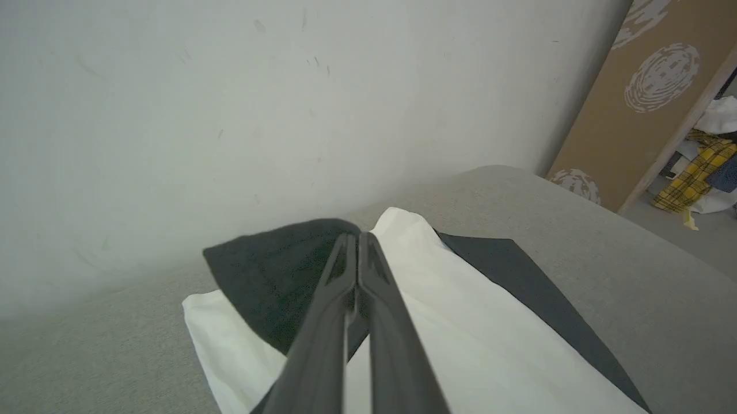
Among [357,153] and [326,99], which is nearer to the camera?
[326,99]

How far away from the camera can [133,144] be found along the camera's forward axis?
1.193 feet

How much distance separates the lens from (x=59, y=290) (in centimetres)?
40.7

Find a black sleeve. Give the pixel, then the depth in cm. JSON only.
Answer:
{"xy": [518, 276], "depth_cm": 34.0}

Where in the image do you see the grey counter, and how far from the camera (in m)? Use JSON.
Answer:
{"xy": [576, 225], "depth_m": 0.441}

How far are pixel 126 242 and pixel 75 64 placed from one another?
25.7 centimetres

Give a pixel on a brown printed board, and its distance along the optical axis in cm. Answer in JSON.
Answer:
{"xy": [639, 109], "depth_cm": 75.7}

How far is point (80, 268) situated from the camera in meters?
0.409

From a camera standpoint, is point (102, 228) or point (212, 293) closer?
point (212, 293)

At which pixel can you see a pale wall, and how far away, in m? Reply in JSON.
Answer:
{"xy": [288, 87], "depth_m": 0.429}

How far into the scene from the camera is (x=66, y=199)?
0.355 metres

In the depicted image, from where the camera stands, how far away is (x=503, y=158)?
0.891 metres

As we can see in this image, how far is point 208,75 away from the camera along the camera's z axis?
0.366 metres

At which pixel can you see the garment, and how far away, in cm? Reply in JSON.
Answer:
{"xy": [489, 344], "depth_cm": 26.5}

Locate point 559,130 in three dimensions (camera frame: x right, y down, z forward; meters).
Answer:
(0.699, -0.252, 1.001)

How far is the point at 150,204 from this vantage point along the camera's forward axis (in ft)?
1.366

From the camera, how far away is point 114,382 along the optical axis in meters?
0.236

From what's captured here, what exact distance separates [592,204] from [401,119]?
38.5 centimetres

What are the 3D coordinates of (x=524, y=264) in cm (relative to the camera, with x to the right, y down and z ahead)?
(20.4, 8.2, 36.1)

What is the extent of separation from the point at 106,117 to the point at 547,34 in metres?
0.889

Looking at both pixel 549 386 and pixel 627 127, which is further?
pixel 627 127

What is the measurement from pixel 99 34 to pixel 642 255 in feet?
2.437
